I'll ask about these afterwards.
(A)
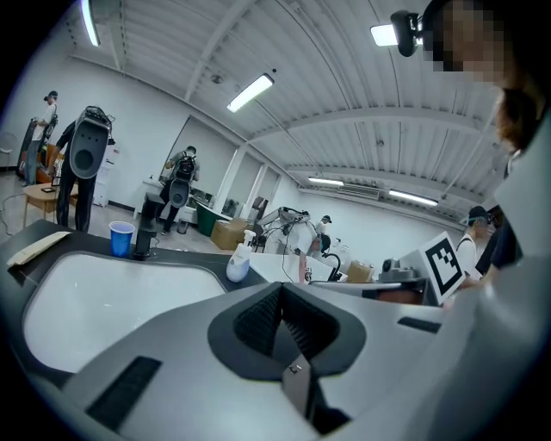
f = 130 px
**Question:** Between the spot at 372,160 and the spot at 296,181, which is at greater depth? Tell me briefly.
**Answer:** The spot at 296,181.

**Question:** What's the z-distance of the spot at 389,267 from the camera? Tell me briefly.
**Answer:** Around 0.14 meters.

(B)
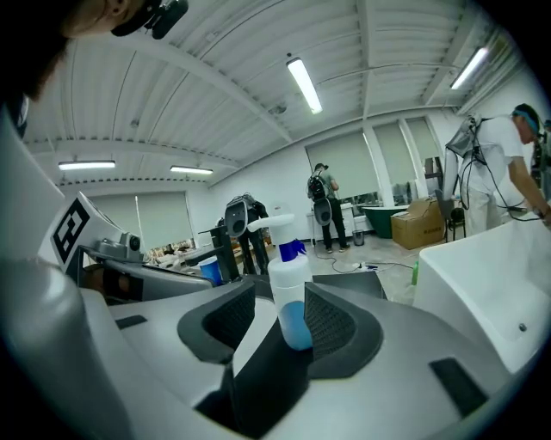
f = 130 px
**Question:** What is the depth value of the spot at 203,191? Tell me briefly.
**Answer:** 4.64 meters.

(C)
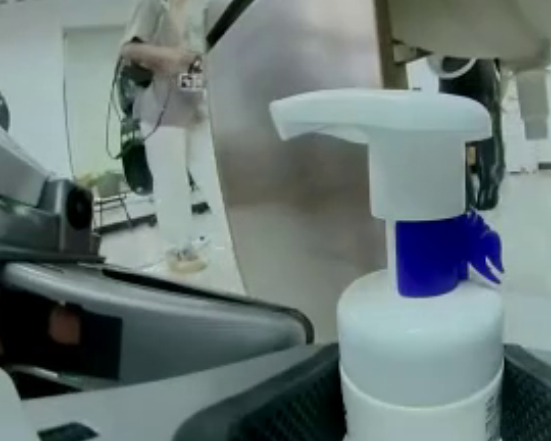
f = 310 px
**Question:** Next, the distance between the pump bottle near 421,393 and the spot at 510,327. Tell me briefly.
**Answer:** They're about 0.38 meters apart.

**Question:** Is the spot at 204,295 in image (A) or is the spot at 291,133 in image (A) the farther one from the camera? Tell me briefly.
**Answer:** The farther one is the spot at 291,133 in image (A).

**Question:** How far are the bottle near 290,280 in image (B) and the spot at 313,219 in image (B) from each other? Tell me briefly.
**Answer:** It's about 2.84 meters.

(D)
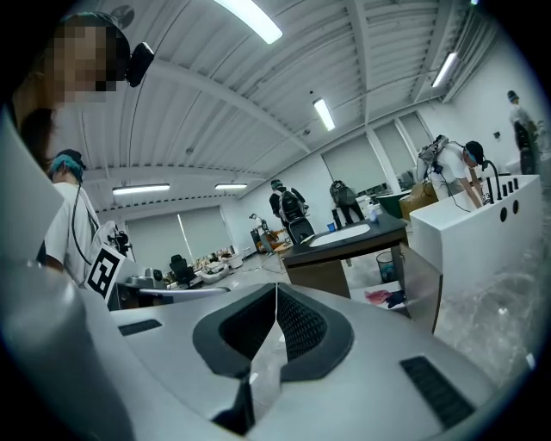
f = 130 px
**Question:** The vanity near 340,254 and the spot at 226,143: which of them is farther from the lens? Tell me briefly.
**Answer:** Farther: the spot at 226,143

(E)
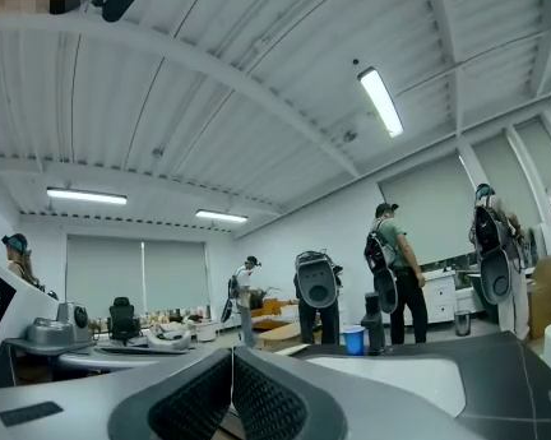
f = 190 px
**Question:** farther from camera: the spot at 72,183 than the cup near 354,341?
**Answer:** yes

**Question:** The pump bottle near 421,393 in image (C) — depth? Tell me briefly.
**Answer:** Close to 0.06 meters.

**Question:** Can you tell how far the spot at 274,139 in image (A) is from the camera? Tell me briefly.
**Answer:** About 3.11 meters.

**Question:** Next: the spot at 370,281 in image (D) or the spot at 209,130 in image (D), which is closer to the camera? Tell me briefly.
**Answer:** The spot at 370,281 in image (D) is closer.

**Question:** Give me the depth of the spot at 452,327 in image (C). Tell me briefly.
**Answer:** 0.06 meters.

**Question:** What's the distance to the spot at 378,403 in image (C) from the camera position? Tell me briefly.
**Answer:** About 0.07 meters from the camera.

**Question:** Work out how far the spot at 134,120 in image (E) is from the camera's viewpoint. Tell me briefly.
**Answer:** 1.65 meters from the camera.

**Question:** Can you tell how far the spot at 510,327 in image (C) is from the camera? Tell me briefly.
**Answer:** 0.31 meters or so.

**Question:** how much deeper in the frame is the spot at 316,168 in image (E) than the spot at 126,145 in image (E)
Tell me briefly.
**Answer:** by 1.57 meters

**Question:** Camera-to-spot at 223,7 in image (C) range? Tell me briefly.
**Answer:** I'd estimate 0.39 meters.

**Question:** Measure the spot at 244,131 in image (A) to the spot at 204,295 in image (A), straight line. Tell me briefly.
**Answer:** Looks like 3.90 meters.

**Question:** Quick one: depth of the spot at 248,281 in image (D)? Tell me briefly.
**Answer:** About 2.87 meters.

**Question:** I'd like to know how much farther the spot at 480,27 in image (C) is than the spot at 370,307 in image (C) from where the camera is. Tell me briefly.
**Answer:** I'd say 0.16 meters.

